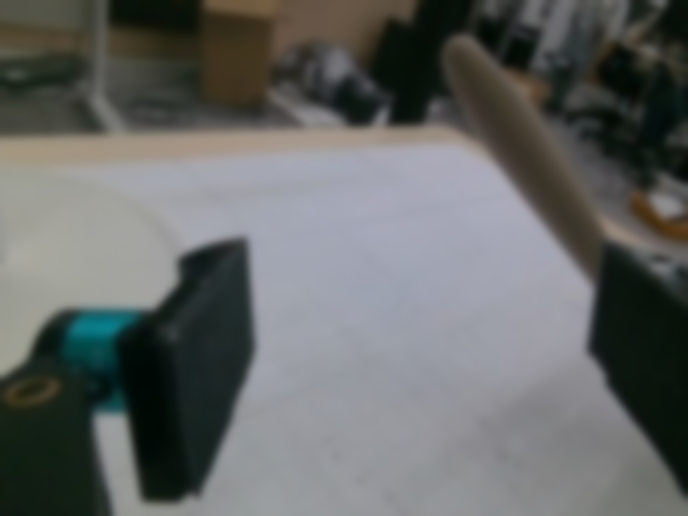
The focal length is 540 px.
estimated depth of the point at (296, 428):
10 inches
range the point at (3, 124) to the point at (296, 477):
76 inches
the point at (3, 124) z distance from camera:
69 inches
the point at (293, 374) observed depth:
11 inches
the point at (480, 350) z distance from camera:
14 inches
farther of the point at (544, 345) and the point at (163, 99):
the point at (163, 99)
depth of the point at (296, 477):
9 inches
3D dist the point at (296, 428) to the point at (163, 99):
88 inches
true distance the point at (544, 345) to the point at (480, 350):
2 inches
